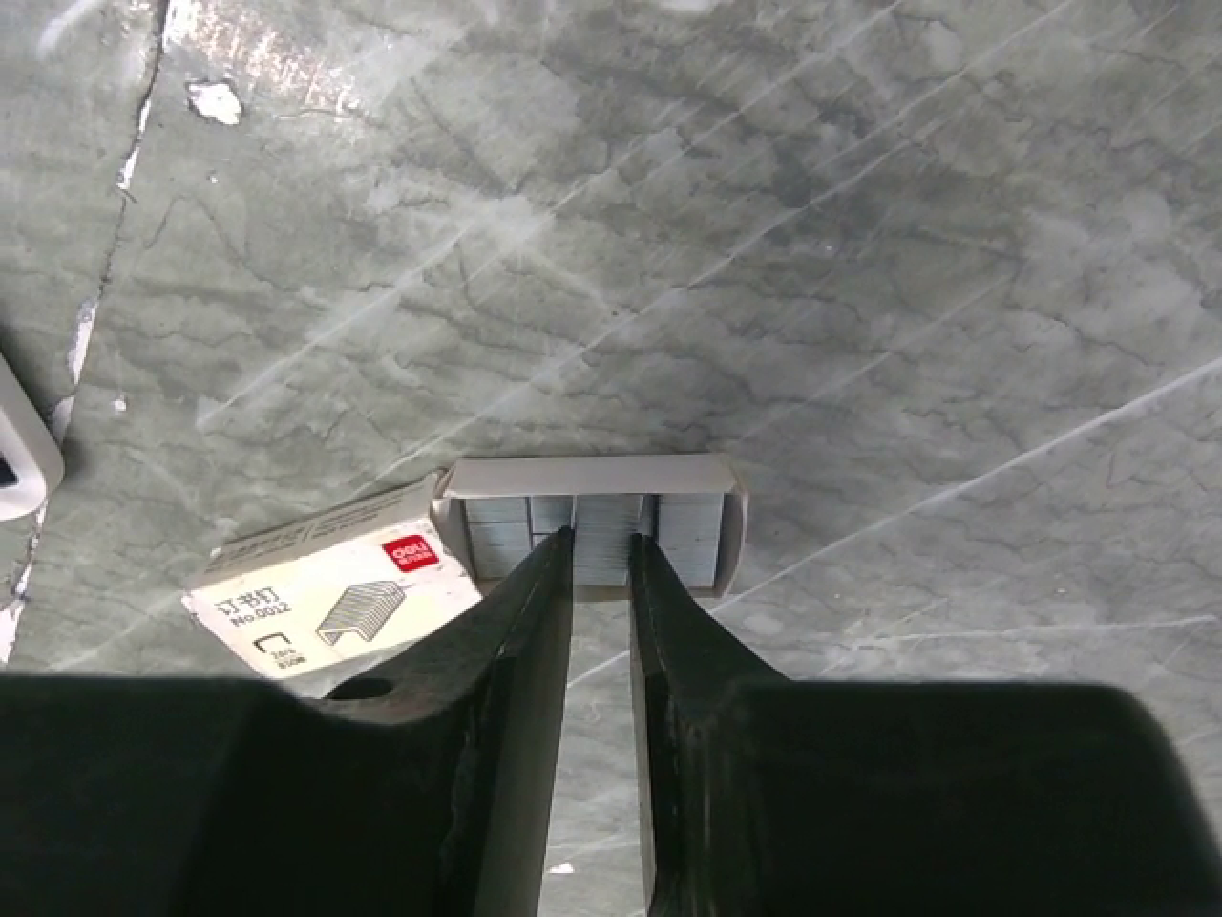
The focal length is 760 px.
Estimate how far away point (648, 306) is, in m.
0.132
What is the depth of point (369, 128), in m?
0.112
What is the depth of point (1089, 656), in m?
0.200
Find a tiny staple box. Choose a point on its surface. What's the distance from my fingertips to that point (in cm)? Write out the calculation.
Where the fingertips would meet: pixel (597, 548), depth ≈ 14.9 cm
Tiny staple box: pixel (333, 587), depth ≈ 14.6 cm
Ahead = object depth - fingertip depth = 14.6 - 14.9 = -0.3 cm
Right of the fingertips ≈ -5.1 cm
Down from the fingertips ≈ 0.7 cm
Straight-line distance = √(ahead² + right² + down²) = √((-0.3)² + (-5.1)² + 0.7²) = 5.2 cm
